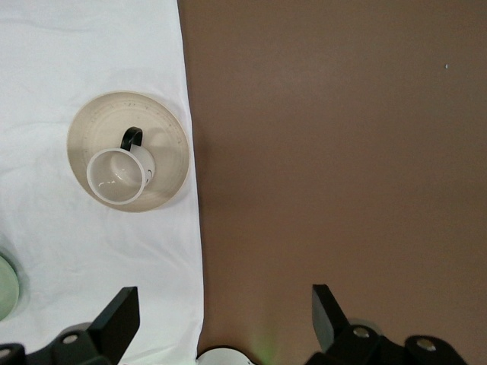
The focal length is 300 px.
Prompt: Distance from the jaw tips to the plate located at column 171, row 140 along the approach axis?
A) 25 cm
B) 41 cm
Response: B

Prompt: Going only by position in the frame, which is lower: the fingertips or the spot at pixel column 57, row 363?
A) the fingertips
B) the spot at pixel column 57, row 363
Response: B

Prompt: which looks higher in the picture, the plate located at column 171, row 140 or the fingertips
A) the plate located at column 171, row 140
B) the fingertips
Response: A

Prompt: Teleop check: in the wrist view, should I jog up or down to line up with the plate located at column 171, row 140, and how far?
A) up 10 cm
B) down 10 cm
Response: A

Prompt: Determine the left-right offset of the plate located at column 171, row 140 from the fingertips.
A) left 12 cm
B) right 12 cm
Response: A

